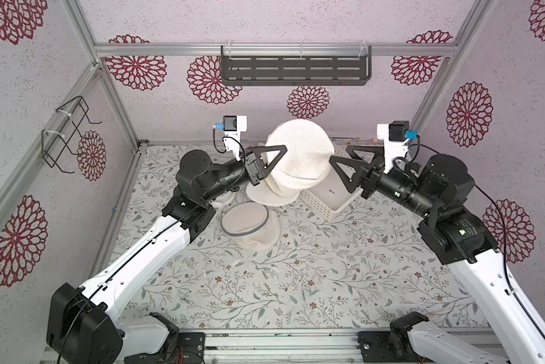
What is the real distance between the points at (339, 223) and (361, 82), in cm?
48.0
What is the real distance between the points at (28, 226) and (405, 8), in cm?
120.0
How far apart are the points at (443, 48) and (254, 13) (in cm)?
63.4
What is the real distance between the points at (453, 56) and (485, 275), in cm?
81.4
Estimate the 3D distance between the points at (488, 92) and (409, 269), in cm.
57.9
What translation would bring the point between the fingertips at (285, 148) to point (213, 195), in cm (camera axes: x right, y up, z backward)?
-14.8, -9.8, 4.0
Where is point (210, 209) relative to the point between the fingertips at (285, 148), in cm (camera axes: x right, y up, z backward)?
-15.0, -12.2, 6.4
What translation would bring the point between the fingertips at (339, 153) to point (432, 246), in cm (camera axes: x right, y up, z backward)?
11.3, -15.9, 13.8
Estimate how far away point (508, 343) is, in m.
0.41
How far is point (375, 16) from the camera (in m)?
0.90
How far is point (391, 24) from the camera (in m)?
0.91
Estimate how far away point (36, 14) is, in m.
0.72
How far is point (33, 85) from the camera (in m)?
0.71
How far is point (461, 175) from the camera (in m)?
0.44
